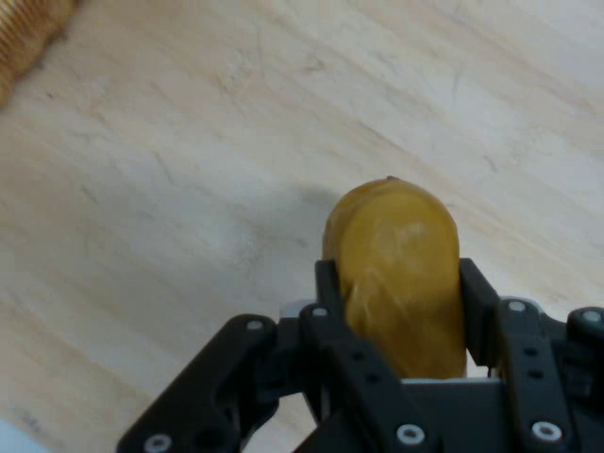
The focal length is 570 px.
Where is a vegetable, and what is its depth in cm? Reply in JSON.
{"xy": [396, 274], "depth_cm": 17.1}
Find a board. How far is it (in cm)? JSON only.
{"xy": [189, 189], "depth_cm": 28.1}
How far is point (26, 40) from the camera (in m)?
0.263
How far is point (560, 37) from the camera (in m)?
0.298
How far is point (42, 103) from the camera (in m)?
0.285
